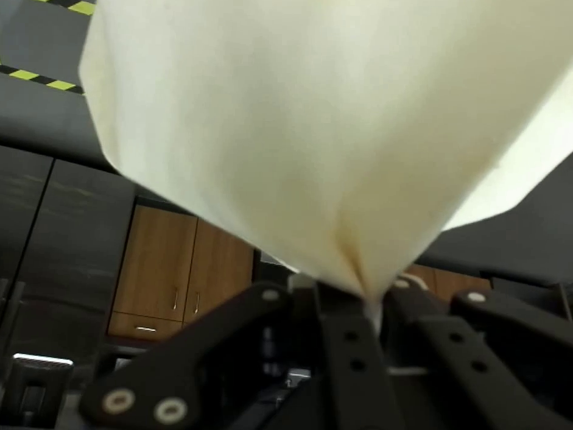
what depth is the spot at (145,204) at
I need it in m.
2.463 m
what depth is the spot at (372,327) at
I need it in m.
0.101 m
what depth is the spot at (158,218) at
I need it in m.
2.454 m
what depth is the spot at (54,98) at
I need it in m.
1.891 m
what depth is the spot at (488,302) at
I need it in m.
0.120 m
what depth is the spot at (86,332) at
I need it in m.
1.877 m
